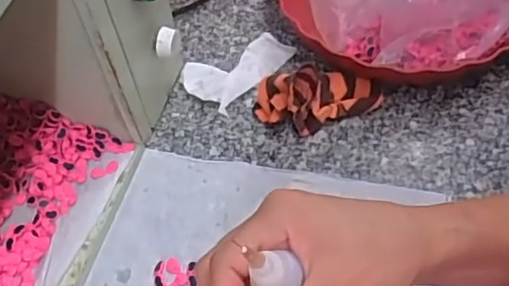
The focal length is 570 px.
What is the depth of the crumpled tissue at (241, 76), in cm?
55.3
